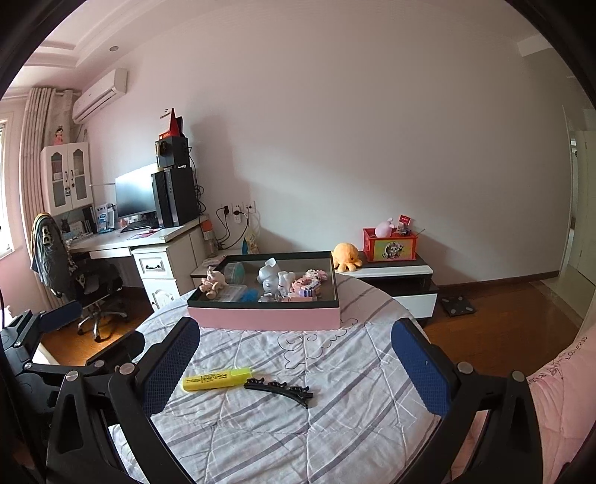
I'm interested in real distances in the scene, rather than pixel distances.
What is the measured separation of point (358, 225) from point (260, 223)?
2.144ft

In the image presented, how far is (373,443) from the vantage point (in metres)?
0.169

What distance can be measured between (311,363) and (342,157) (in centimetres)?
131.7

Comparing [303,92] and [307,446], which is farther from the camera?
[303,92]

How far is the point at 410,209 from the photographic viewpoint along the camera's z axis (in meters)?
1.389

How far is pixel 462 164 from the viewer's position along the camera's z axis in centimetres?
121.5

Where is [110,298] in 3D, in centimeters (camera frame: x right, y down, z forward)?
(-155.3, 36.9, 146.0)

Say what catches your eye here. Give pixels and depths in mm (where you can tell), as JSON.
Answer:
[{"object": "office chair", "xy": [75, 283]}, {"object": "low cabinet", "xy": [395, 276], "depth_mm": 1171}, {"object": "pink box", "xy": [263, 318], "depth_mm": 375}, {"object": "black hair clip", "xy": [279, 390], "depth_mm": 253}, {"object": "yellow highlighter", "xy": [218, 379], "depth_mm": 265}, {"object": "white desk", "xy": [149, 246], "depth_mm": 1103}]

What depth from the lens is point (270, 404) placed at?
0.239 meters

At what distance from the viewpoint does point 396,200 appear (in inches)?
54.40

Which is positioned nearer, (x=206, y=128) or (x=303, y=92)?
(x=303, y=92)

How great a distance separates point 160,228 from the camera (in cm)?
126.8

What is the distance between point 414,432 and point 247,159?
154.4 cm

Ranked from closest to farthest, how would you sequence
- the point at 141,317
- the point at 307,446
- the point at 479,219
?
the point at 307,446 < the point at 479,219 < the point at 141,317

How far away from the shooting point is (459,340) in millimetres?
1060

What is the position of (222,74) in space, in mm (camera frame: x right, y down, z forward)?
(-505, -1279, 1195)

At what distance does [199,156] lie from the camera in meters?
1.418

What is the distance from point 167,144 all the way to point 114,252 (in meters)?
0.764
